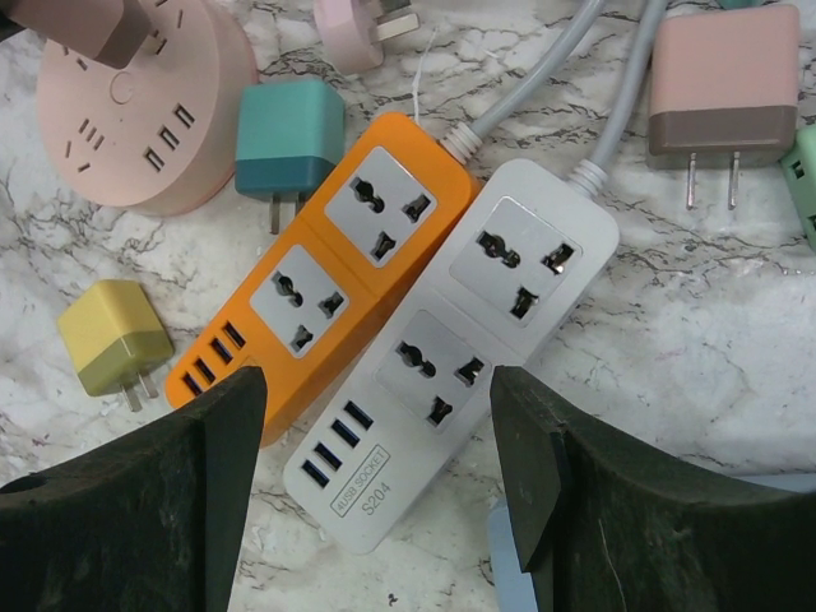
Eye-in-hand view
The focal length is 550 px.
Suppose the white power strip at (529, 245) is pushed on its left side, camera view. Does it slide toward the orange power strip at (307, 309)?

no

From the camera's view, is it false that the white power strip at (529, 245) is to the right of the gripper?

no

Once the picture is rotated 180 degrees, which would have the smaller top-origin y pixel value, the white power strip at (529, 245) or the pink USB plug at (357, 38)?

the white power strip

